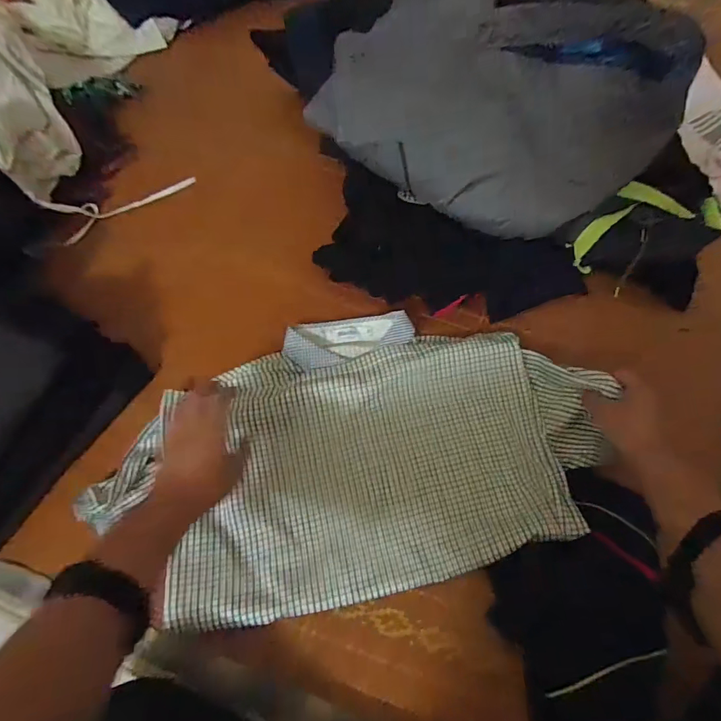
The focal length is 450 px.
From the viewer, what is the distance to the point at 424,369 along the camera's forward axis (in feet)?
2.08

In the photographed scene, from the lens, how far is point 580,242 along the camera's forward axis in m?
0.68

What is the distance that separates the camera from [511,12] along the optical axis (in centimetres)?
61.5

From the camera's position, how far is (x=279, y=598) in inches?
20.35

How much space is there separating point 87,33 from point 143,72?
0.14 metres

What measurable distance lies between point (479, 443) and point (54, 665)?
0.47m

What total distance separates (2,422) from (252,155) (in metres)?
0.68

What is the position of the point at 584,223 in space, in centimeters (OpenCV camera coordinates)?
(35.3, -20.8, 66.8)

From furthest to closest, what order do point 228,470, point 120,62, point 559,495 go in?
point 120,62 > point 559,495 > point 228,470

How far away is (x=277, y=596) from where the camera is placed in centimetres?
51.8

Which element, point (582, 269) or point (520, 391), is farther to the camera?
point (582, 269)

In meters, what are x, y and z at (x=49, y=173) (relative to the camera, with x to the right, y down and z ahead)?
(-0.497, -0.298, 0.832)

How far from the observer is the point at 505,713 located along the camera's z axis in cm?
44.3

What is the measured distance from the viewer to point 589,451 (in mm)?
550

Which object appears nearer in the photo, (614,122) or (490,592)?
(490,592)

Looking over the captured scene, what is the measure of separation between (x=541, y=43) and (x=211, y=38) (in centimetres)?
81.3

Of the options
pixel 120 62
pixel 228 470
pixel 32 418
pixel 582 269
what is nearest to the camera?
pixel 228 470

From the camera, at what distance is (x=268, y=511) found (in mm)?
568

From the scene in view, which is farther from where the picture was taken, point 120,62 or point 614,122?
point 120,62

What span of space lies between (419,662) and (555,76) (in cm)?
79.1

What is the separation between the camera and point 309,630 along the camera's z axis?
19.64 inches

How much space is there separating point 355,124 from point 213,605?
24.99 inches

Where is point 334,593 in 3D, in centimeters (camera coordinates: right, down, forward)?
(-2.7, 28.1, 51.7)
